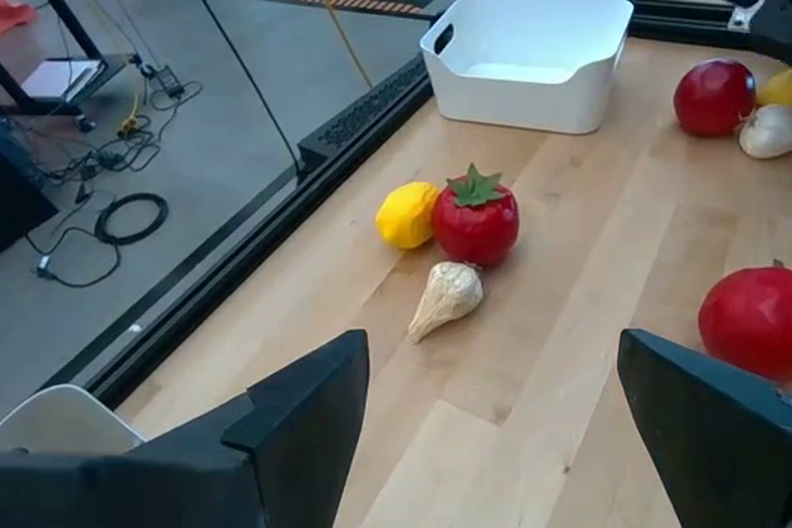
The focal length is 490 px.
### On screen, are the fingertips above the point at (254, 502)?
Yes.

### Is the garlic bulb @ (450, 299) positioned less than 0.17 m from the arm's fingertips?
No.

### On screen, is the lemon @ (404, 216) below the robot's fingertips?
No.

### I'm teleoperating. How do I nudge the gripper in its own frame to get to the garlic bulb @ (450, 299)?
Left 0.010 m, down 0.077 m, forward 0.216 m.

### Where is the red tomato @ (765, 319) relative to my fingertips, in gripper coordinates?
Right 0.165 m, down 0.059 m, forward 0.146 m.

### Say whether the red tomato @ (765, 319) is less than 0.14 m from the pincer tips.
No.

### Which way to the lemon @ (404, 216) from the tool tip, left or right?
Left.

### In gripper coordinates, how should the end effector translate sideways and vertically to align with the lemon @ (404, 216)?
Left 0.047 m, down 0.033 m.

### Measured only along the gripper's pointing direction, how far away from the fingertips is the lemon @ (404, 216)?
Roughly 0.282 m.

